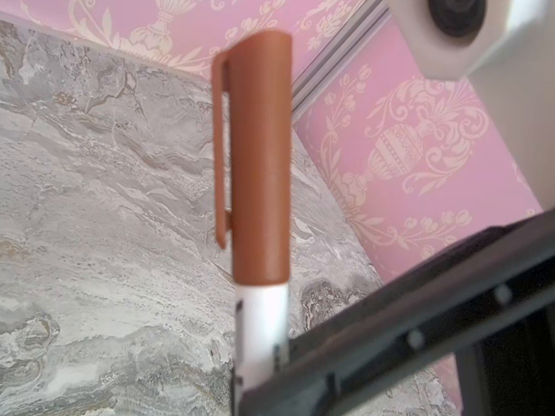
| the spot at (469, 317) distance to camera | 0.07 meters |
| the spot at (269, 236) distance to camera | 0.07 meters |
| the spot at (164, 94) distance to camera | 0.54 meters |
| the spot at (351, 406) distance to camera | 0.06 meters |
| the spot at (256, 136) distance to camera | 0.07 meters |
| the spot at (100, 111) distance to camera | 0.44 meters |
